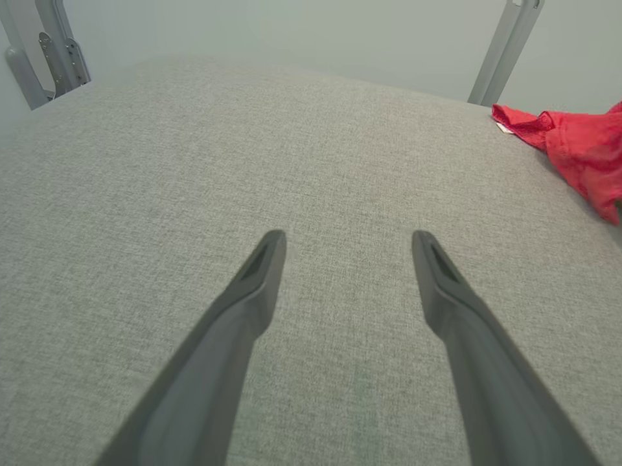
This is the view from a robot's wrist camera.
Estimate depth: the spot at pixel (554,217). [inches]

9 inches.

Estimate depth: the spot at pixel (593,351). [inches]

6 inches.

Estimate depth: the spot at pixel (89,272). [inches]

7 inches.

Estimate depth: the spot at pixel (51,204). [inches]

8 inches.

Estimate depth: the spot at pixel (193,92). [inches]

13 inches.

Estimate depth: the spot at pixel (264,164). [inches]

10 inches.

